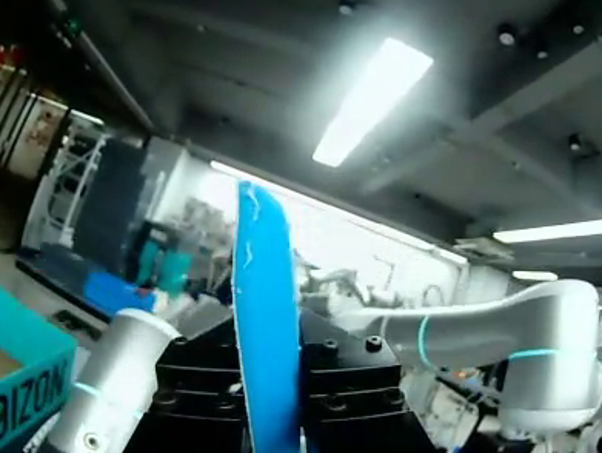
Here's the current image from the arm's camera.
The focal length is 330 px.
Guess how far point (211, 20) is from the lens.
Roughly 223.6cm.
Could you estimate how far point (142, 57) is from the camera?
Roughly 283.3cm.
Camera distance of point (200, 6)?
Roughly 211.2cm.
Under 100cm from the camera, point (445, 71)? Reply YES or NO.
NO.
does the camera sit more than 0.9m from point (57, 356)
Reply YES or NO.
NO.
